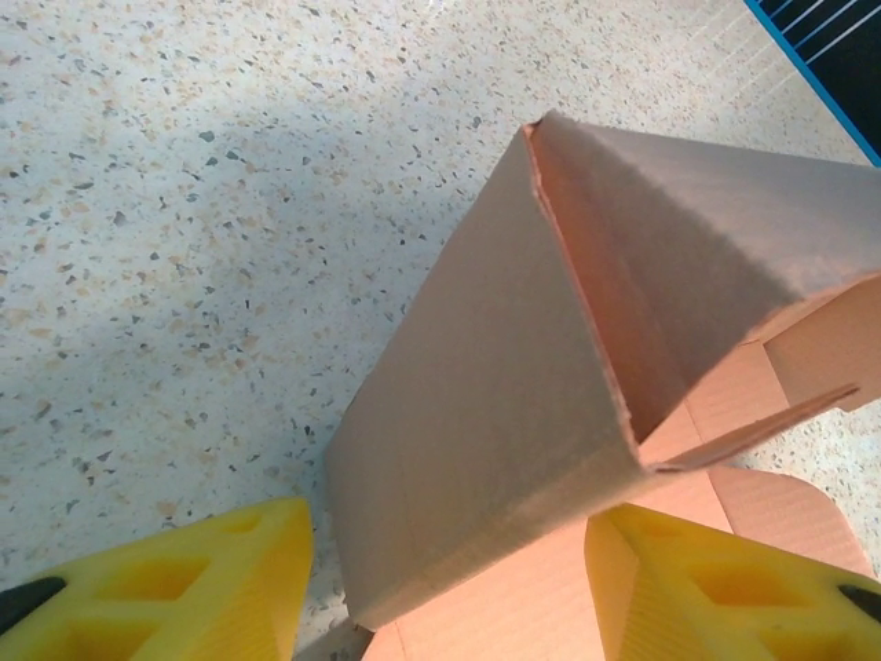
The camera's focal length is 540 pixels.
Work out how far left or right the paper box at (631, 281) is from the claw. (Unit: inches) About 0.8 inches right, I think.
